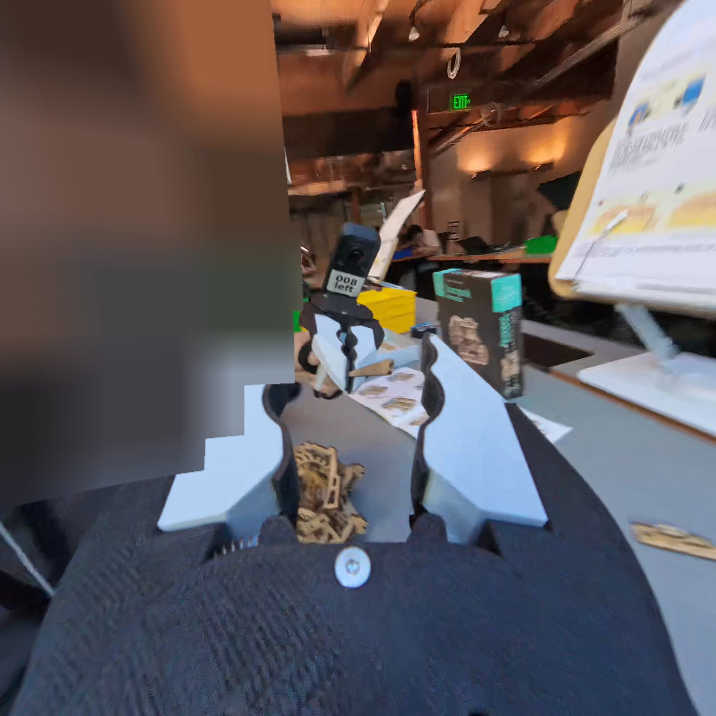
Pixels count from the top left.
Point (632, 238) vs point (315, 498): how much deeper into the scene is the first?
10.9 cm
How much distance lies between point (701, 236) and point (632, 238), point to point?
6.4 cm
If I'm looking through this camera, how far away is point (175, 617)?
4.5 cm
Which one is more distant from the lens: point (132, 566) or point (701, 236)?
Point (701, 236)
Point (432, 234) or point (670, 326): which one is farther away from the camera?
Point (432, 234)
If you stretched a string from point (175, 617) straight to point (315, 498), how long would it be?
20.8 cm
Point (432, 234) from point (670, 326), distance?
284.1 cm
